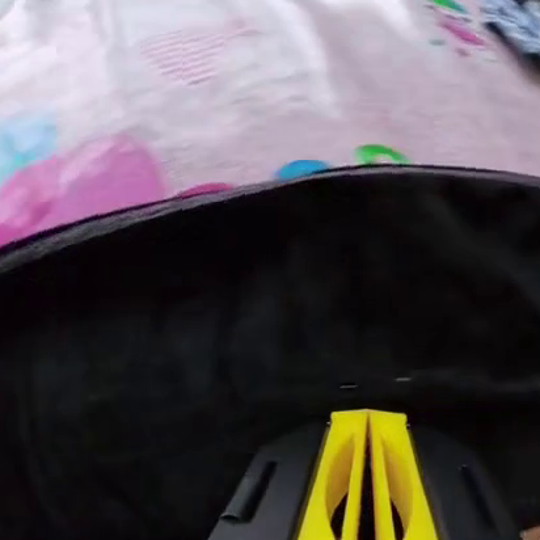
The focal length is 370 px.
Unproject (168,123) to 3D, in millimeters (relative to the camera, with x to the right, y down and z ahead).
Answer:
(-77, -112, 279)

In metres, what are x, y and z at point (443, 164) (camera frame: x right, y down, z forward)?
(0.135, -0.097, 0.294)

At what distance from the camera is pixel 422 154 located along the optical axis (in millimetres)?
294

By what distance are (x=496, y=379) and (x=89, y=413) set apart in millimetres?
235

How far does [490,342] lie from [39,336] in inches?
10.46

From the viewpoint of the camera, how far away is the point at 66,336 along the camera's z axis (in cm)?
19.2

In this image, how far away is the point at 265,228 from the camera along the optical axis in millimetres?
212

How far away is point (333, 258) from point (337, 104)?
0.528ft

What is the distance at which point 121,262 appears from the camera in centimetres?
20.5

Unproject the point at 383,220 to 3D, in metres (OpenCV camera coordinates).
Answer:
(0.064, -0.031, 0.216)

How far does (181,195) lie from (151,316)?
0.304 feet

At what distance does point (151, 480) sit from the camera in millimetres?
166

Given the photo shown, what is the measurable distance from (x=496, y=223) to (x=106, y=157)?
0.892 feet

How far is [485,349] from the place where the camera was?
7.80 inches

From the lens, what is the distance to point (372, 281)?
20.7 cm

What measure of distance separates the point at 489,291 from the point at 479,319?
2.3cm

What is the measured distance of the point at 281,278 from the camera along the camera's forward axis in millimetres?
205

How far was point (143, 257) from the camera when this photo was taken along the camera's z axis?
0.207 m
